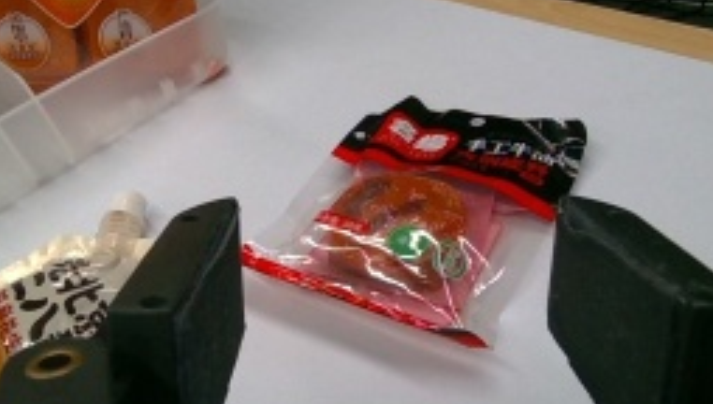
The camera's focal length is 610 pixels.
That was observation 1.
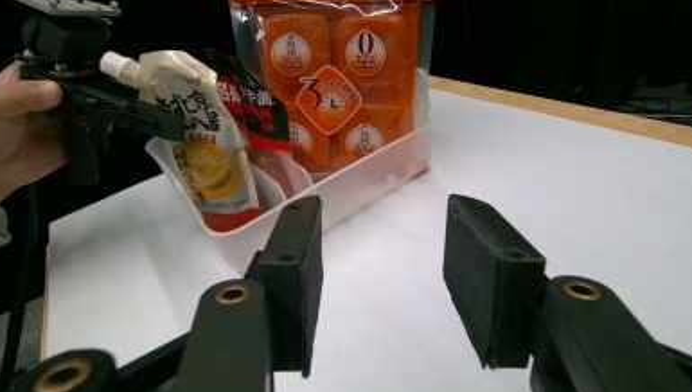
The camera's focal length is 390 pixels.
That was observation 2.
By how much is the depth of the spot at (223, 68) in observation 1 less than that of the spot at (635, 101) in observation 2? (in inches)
51.5 inches.
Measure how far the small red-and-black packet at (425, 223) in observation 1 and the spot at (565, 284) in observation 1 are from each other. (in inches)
6.4 inches.
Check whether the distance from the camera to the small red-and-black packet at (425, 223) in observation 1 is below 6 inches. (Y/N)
N.
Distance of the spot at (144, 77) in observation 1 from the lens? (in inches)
14.8 inches.
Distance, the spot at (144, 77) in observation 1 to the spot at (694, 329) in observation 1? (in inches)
14.3 inches.
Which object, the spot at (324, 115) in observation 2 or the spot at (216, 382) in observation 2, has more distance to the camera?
The spot at (324, 115) in observation 2.
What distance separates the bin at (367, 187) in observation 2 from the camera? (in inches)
13.3 inches.
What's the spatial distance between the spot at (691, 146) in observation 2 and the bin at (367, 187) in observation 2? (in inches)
11.7 inches.
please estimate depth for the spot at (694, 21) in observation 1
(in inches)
66.3 inches.
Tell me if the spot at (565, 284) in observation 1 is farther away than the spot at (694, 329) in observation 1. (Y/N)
Y.
